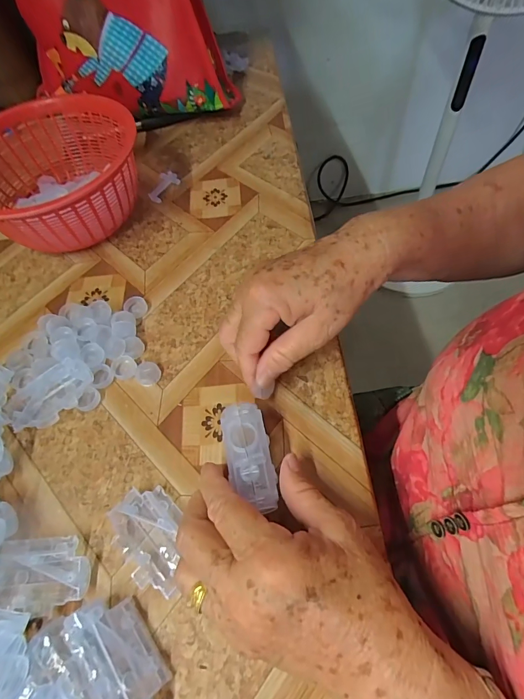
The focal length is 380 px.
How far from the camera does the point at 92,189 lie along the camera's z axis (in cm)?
34.8

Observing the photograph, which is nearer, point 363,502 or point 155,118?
point 363,502

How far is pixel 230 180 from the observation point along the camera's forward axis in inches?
17.90

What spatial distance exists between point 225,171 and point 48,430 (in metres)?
0.350

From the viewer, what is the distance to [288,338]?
0.262 m

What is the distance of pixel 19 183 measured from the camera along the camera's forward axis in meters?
0.450

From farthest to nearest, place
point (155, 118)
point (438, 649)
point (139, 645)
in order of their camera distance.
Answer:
1. point (155, 118)
2. point (139, 645)
3. point (438, 649)

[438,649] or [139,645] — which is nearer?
[438,649]

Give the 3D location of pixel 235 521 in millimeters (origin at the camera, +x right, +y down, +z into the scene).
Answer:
(-14, 91, 200)

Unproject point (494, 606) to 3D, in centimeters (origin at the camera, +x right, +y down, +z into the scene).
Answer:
(12.6, 13.9, 20.5)

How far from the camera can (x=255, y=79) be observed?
606 mm

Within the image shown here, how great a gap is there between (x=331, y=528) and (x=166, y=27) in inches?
23.09

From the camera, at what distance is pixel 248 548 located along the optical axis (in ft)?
0.615

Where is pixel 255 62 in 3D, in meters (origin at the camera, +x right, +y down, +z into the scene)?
(-0.012, -0.486, 0.640)

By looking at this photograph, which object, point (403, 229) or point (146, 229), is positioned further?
point (146, 229)

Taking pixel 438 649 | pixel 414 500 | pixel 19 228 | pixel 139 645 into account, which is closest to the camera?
pixel 438 649

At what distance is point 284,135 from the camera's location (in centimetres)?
49.6

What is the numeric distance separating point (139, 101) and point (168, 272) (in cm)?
28.2

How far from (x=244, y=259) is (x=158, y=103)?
11.23 inches

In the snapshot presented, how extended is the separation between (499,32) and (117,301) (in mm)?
987

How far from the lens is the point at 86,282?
386 millimetres

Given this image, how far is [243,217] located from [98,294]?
17.4 centimetres

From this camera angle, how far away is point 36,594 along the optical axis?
0.801 feet
